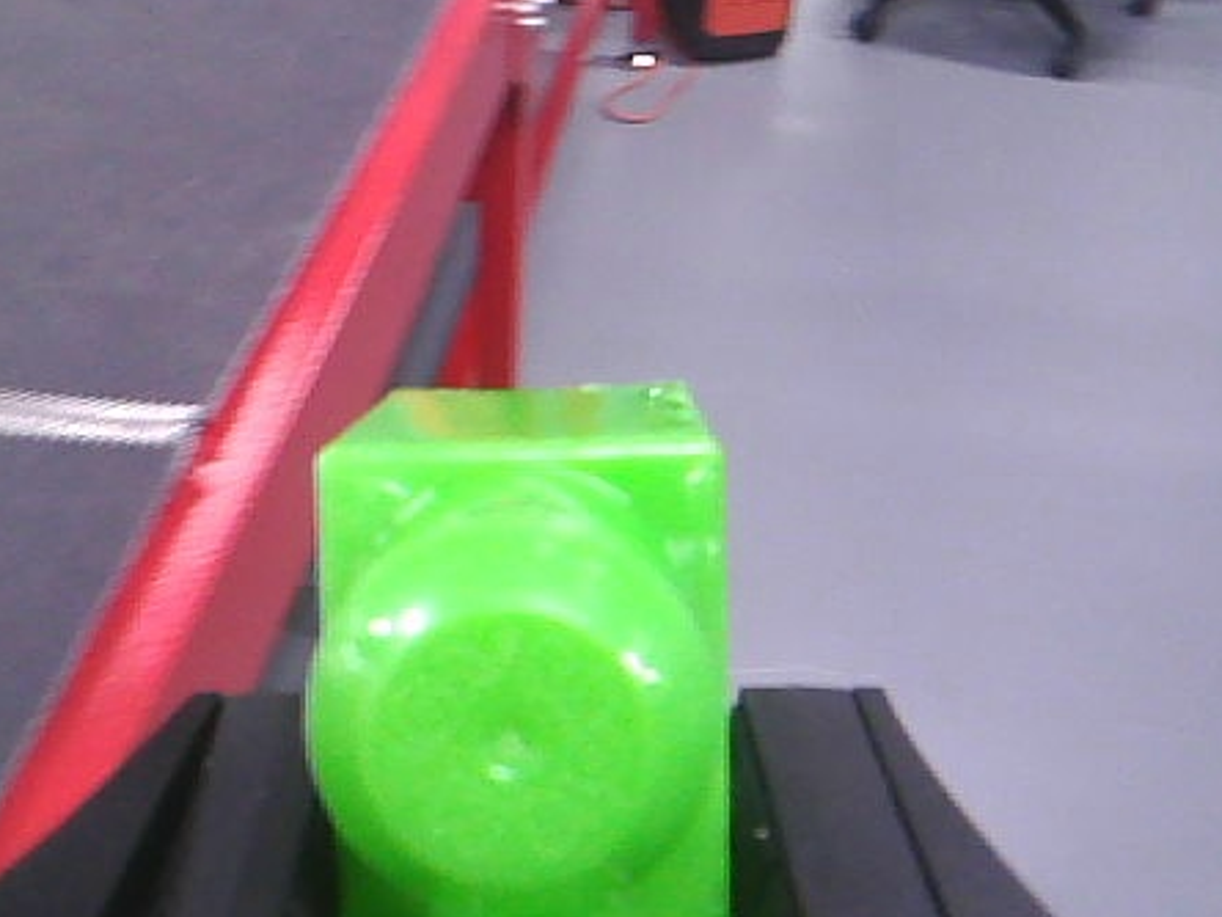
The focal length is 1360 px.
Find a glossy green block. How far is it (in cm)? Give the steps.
Location: (518, 703)
Opposite edges: (312, 750), (725, 750)
Size in the image = 725 - 312 = 413 px
Physical size: about 2.9 cm
Distance from the camera = focal length * physical size / size in the image = 1360 * 2.9 / 413 = 9.5 cm
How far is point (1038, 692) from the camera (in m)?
1.555
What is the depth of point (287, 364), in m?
0.629
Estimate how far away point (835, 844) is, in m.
0.090
